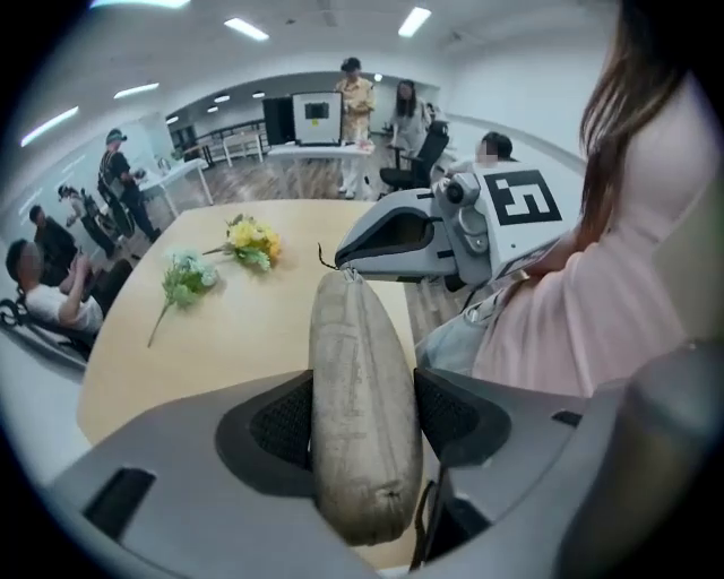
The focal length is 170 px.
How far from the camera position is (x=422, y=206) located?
14.7cm

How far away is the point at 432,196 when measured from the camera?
0.151 meters

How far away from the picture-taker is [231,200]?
209.5 centimetres

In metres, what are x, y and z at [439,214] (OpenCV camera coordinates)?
(0.068, -0.067, 0.144)

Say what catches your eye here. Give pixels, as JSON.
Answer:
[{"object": "glasses case", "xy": [359, 383]}]

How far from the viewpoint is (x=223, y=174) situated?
2780 mm

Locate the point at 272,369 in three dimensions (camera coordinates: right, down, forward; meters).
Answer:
(-0.169, 0.150, 0.271)

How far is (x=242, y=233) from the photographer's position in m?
0.353

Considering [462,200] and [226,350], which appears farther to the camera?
[226,350]

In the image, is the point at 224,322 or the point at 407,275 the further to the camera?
the point at 224,322

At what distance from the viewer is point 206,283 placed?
1.088 ft

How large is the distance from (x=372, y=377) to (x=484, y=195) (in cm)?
14.8

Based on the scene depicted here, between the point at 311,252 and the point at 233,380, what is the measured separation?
1.150ft

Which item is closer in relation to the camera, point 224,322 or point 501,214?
point 501,214

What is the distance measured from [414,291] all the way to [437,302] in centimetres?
21.5

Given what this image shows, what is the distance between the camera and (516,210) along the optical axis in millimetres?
95

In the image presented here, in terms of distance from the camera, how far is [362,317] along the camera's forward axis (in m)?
0.096

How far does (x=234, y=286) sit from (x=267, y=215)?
323mm
